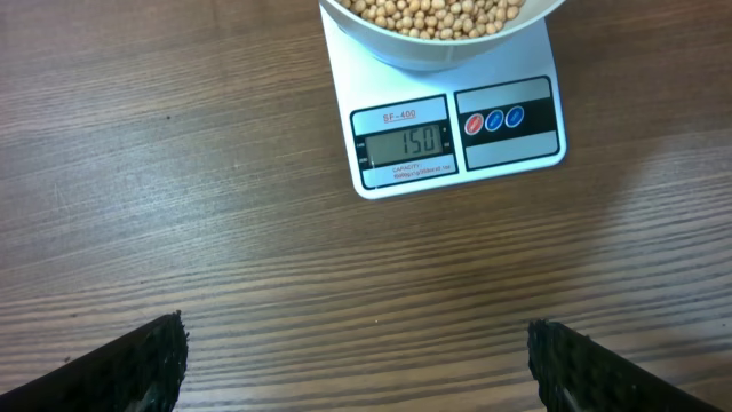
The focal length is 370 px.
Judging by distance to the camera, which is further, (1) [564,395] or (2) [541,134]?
(2) [541,134]

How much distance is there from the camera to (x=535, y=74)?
0.835 feet

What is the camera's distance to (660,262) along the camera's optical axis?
0.271 meters

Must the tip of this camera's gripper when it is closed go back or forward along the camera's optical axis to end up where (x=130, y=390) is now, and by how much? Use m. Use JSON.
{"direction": "back", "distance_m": 0.019}

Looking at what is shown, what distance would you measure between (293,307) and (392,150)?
134 mm

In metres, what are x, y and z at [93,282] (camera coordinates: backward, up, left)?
(-0.275, -0.056, 0.205)

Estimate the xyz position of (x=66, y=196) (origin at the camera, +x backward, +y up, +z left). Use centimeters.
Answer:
(-27.7, 0.8, 22.7)

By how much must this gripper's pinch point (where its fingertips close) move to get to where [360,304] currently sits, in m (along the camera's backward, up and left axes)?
(-0.177, -0.038, 0.004)

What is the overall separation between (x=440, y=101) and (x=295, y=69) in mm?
112

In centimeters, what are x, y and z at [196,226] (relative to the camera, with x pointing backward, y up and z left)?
(-27.5, -1.4, 12.7)

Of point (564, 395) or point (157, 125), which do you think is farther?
point (157, 125)

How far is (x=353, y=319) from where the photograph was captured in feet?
0.891

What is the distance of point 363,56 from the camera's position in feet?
0.841

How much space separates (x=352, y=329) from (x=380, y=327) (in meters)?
0.020

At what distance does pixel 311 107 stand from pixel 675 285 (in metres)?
0.299

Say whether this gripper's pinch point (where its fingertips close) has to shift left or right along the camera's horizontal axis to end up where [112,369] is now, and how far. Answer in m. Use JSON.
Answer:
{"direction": "left", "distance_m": 0.047}

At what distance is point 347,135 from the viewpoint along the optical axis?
258 mm

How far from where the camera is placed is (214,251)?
275 mm

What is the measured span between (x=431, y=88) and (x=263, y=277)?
7.11 inches

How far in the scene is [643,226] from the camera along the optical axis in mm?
272

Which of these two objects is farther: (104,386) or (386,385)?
(386,385)

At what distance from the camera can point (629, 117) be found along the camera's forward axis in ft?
0.903

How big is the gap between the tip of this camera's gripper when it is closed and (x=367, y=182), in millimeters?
171

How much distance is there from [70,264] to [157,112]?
0.131 meters

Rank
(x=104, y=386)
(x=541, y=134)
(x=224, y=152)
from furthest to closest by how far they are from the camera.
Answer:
(x=224, y=152) → (x=541, y=134) → (x=104, y=386)

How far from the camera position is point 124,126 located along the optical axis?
0.279 m

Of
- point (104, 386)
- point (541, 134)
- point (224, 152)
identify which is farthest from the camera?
point (224, 152)
